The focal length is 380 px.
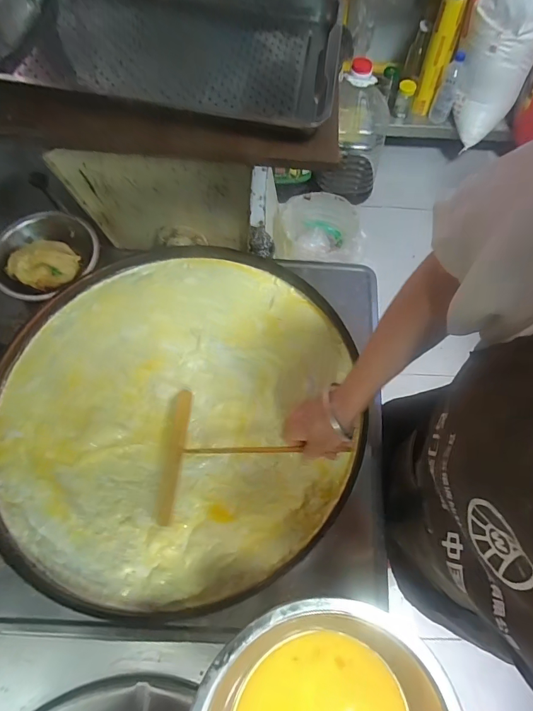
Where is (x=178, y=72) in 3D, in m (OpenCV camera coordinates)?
(-0.145, -0.486, 0.689)

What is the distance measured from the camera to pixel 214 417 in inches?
22.27

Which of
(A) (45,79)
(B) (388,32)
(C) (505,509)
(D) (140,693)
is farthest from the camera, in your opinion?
(B) (388,32)

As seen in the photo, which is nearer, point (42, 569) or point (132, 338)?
point (42, 569)

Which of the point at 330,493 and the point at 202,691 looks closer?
the point at 202,691

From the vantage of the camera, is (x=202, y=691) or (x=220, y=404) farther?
(x=220, y=404)

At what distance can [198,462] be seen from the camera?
54.6 centimetres

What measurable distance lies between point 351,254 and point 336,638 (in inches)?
48.82

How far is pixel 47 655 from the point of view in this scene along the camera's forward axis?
64.7cm

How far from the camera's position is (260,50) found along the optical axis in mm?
732

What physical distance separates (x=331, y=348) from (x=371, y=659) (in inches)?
15.75

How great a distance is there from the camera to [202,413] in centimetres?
56.9

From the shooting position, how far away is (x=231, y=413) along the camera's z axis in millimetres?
566

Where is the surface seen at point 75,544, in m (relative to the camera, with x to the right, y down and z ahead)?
(-0.241, 0.245, 0.513)

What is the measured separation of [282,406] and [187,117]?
465 millimetres

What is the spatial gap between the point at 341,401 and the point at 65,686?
65.5 centimetres

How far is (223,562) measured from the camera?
489mm

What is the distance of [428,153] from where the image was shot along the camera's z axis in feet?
6.060

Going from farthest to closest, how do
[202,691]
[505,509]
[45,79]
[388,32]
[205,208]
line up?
[388,32] → [205,208] → [45,79] → [202,691] → [505,509]

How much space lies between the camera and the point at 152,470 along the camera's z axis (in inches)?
21.37

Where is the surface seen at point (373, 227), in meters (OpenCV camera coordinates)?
(0.526, -0.612, 1.804)

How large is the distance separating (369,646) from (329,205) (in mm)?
1408

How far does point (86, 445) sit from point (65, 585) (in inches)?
6.78
